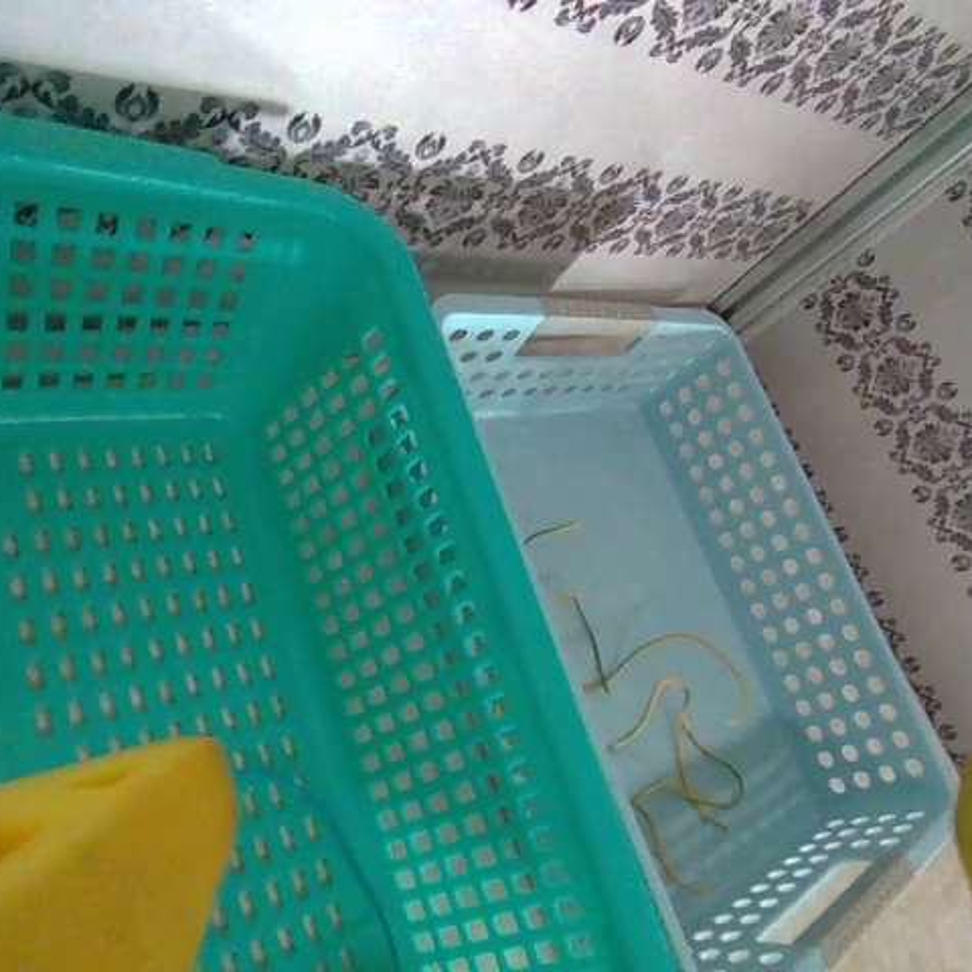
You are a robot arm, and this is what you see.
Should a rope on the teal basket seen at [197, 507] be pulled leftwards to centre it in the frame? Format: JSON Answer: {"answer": "no"}
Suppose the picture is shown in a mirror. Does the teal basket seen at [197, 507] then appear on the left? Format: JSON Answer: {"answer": "no"}
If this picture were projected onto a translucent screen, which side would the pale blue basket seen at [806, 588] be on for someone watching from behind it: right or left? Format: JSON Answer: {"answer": "left"}
